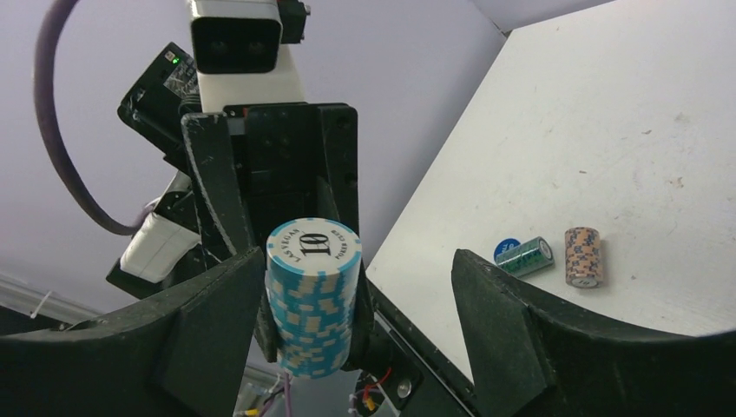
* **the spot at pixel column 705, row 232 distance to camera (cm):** 40
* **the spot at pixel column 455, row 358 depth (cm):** 57
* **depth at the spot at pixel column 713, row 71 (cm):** 48
